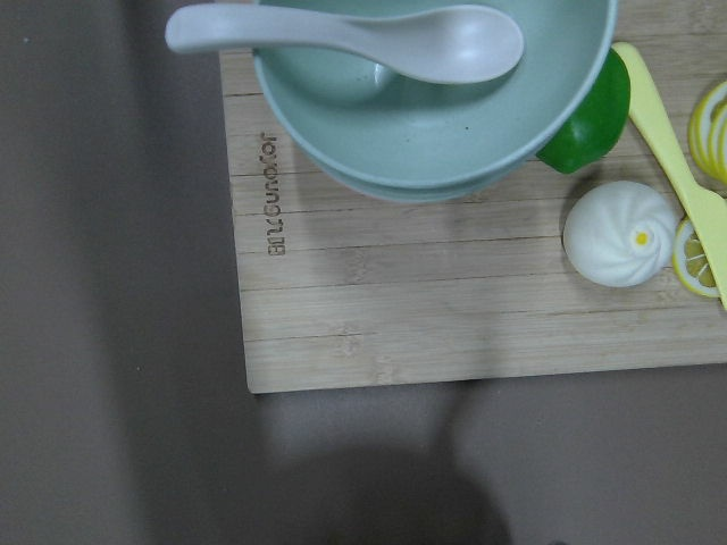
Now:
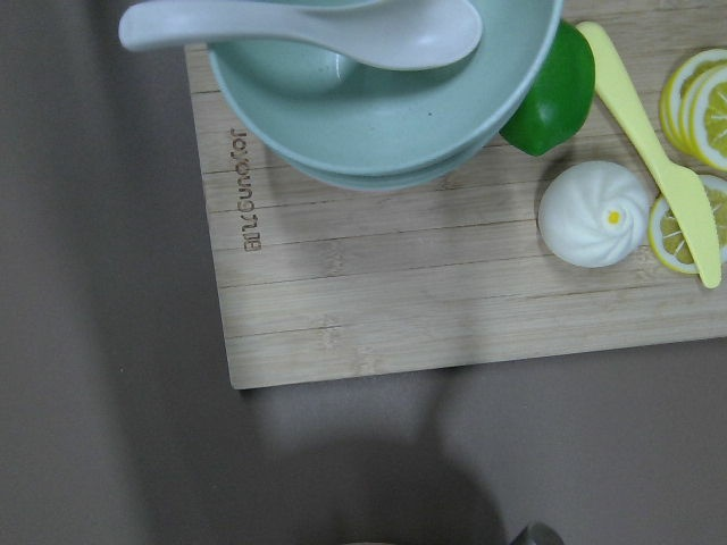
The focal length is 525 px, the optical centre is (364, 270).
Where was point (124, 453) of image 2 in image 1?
[136, 452]
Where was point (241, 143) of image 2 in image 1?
[270, 147]
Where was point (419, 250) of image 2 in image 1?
[443, 262]
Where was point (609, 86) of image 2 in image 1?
[640, 108]
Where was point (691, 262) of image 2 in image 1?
[713, 286]
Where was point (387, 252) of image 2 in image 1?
[411, 262]
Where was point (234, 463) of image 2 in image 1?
[246, 467]
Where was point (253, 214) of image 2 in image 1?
[279, 218]
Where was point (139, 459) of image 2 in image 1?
[151, 458]
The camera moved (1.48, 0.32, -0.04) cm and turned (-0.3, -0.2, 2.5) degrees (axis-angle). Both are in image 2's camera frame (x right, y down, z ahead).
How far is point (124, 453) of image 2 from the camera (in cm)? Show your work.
In image 1: (136, 452)
Lens distortion: small
With the camera's turn undone = (136, 452) rotated by (0.3, 0.2, -2.5) degrees = (147, 458)
Shift in x = 147 - 124 = 23 px
Pixels from centre = 147 - 364 = -217 px
Depth = (focal length * move right - pixels from centre * move ahead) / shift = (525 * 1.48 - (-217) * (-0.04)) / 23 = (777 - 8.68) / 23 = 768.32 / 23 = 33.4 cm
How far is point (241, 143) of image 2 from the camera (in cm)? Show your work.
In image 1: (270, 147)
Lens distortion: small
With the camera's turn undone = (270, 147) rotated by (0.3, 0.2, -2.5) degrees = (266, 148)
Shift in x = 266 - 241 = 25 px
Pixels from centre = 266 - 364 = -98 px
Depth = (focal length * move right - pixels from centre * move ahead) / shift = (525 * 1.48 - (-98) * (-0.04)) / 25 = (777 - 3.92) / 25 = 773.08 / 25 = 30.9 cm
